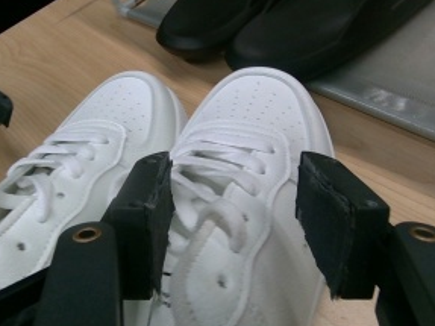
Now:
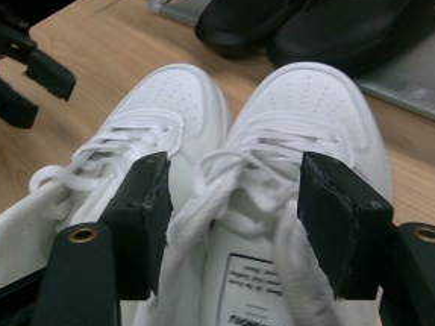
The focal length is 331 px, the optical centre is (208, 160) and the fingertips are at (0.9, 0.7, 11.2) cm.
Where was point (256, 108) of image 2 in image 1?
[202, 117]
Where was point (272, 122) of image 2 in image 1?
[211, 132]
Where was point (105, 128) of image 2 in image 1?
[46, 141]
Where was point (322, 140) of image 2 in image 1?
[258, 151]
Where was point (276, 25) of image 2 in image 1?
[236, 27]
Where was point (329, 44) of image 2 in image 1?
[287, 47]
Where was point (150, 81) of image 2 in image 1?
[102, 89]
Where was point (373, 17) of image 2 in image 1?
[332, 18]
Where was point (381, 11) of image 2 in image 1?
[340, 12]
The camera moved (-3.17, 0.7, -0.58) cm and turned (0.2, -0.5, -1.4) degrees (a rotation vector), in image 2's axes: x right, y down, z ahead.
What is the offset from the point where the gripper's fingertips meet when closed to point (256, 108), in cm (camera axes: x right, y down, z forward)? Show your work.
Same point in image 1: (202, 117)
Lens distortion: small
Without the rotation = (202, 117) rotated by (-0.2, 0.5, 1.4) degrees = (206, 118)
Disparity in x = 206 − 256 = -50 px
Pixels from centre = 206 − 208 = -2 px
Depth = (focal length × move right − pixels from centre × move ahead) / disparity = (331 × (-3.17) − (-2) × (-0.58)) / (-50) = (-1049.27 − 1.16) / (-50) = -1050.43 / (-50) = 21.0 cm
Right of the camera = (x − centre x) × depth / focal length = (256 − 208) × 21.0 / 331 = 3.0 cm
Down from the camera = (y − centre y) × depth / focal length = (108 − 160) × 21.0 / 331 = -3.3 cm
Offset = (right, down, depth) − fingertips = (3.0, -3.3, 21.0) − (0.9, 0.7, 11.2) = (2.1, -4.0, 9.8) cm
Would closing now pinch that exact spot? no
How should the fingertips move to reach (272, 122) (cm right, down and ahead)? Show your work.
Same point in image 1: (211, 132)
Lens distortion: small
Without the rotation = (211, 132) rotated by (-0.2, 0.5, 1.4) degrees = (215, 133)
Disparity in x = 215 − 272 = -57 px
Pixels from centre = 215 − 208 = 7 px
Depth = (focal length × move right − pixels from centre × move ahead) / disparity = (331 × (-3.17) − 7 × (-0.58)) / (-57) = (-1049.27 − (-4.06)) / (-57) = -1045.21 / (-57) = 18.3 cm
Right of the camera = (x − centre x) × depth / focal length = (272 − 208) × 18.3 / 331 = 3.5 cm
Down from the camera = (y − centre y) × depth / focal length = (122 − 160) × 18.3 / 331 = -2.1 cm
Offset = (right, down, depth) − fingertips = (3.5, -2.1, 18.3) − (0.9, 0.7, 11.2) = (2.6, -2.8, 7.1) cm
Would closing now pinch that exact spot? no
